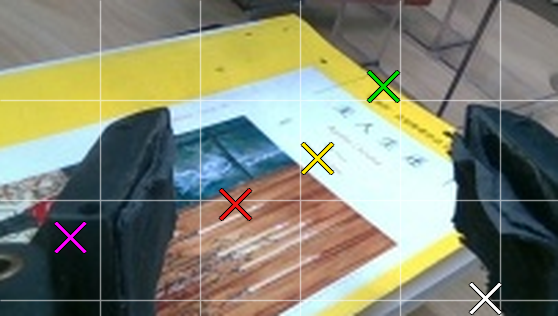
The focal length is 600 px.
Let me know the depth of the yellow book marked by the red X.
0.185 m

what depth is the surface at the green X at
0.247 m

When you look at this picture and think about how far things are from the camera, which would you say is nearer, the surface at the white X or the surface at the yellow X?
the surface at the yellow X

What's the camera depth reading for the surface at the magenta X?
0.068 m

